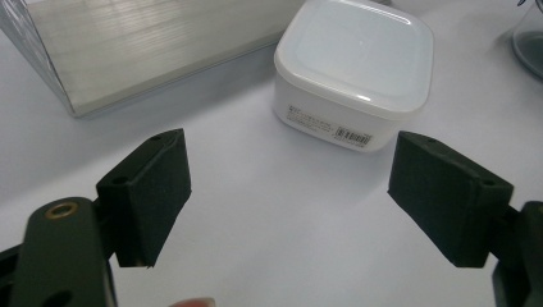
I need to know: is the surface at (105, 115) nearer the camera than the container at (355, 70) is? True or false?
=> false
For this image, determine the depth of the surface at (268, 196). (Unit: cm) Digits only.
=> 20.9
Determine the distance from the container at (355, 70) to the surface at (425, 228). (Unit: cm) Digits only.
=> 13.5
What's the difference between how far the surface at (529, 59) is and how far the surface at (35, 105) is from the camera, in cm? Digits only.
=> 10.0
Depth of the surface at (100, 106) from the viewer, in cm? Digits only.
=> 22.5
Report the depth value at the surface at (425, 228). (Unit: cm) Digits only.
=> 8.9
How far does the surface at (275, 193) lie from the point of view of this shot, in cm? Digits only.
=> 21.0
